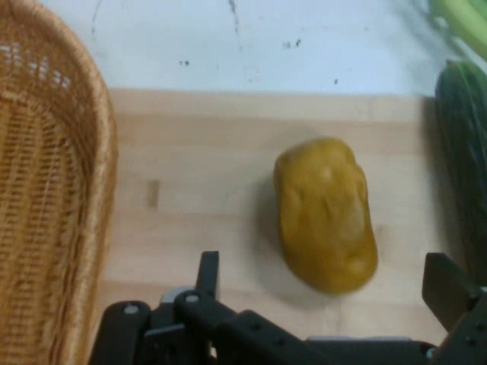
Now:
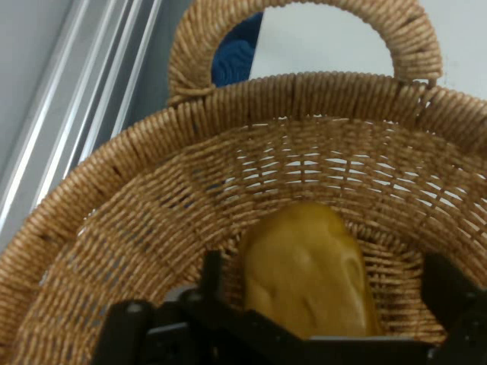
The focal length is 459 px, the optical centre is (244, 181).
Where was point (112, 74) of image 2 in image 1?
out of view
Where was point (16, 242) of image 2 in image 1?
out of view
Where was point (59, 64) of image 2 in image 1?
out of view
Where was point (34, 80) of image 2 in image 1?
out of view
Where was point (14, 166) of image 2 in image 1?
out of view
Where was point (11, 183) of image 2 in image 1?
out of view
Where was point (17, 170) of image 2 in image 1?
out of view
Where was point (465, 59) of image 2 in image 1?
out of view
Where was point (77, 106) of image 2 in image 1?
out of view
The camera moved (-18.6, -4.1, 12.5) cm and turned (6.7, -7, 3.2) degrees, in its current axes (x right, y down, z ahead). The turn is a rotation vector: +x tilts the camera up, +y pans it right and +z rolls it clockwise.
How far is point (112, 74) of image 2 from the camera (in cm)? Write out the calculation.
Same point in image 1: out of view, so can't triangulate
Depth by eye ~ 43.0 cm
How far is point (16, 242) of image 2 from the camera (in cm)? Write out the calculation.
Same point in image 1: out of view, so can't triangulate
Depth by eye ~ 19.1 cm
